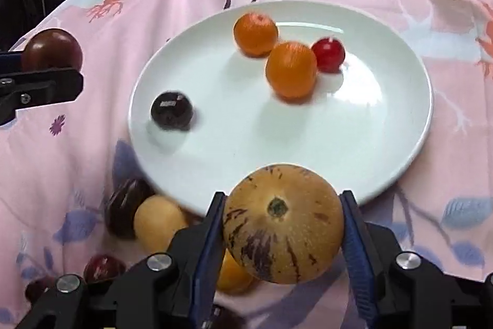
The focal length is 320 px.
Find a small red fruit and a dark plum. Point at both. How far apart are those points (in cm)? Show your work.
Small red fruit: at (328, 55), depth: about 28.5 cm
Dark plum: at (170, 110), depth: about 25.0 cm
Offset across the image: about 14.1 cm
Depth offset = 28.5 - 25.0 = 3.5 cm
Total distance = sqrt(offset across the image^2 + depth offset^2) = sqrt(14.1^2 + 3.5^2) = 14.5 cm
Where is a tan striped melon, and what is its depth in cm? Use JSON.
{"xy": [284, 230], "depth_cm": 9.2}
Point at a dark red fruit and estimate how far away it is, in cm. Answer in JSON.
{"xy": [51, 49], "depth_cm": 14.4}
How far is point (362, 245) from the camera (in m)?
0.08
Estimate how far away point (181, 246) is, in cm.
8.5
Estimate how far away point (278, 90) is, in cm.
26.9
